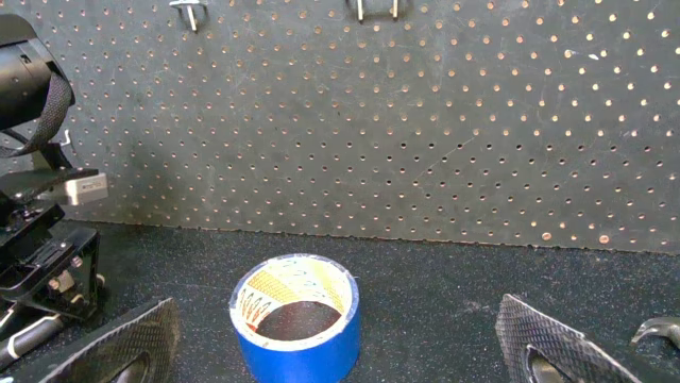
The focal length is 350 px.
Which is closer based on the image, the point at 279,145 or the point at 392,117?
the point at 392,117

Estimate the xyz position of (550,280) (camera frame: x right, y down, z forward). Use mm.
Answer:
(190, 76, 309)

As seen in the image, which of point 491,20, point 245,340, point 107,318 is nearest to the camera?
point 245,340

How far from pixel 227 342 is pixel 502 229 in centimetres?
27.2

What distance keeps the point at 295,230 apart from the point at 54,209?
0.213 meters

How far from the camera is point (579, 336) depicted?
7.0 cm

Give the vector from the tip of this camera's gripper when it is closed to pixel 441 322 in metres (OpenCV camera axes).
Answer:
(0.083, 0.072, 0.179)

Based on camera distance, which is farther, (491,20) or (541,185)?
(541,185)

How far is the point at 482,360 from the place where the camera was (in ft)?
0.815

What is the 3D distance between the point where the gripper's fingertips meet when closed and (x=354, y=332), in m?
0.156

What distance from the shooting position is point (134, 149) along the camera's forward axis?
0.383 metres

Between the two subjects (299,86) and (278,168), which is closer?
(299,86)

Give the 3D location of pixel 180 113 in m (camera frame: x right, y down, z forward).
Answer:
(-0.162, -0.084, 0.356)

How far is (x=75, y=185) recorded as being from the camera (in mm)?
305

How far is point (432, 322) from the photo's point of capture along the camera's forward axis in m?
0.279

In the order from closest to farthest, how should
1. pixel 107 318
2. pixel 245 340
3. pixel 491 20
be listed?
pixel 245 340 < pixel 491 20 < pixel 107 318

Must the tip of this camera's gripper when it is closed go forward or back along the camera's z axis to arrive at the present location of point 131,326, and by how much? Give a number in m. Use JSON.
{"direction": "back", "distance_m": 0.021}

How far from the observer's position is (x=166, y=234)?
40.5 cm

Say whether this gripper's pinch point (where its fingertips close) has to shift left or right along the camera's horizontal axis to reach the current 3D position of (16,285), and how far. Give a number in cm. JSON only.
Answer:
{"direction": "left", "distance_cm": 22.5}

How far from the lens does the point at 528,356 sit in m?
0.084

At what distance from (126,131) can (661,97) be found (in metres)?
0.498

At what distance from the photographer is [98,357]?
0.220ft

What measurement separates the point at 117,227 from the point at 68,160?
3.74 inches

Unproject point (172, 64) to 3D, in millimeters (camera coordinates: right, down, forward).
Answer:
(-161, -127, 337)

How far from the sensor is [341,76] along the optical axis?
313 mm

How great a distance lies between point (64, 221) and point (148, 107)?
0.212 metres

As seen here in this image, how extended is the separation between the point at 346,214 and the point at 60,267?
249 mm
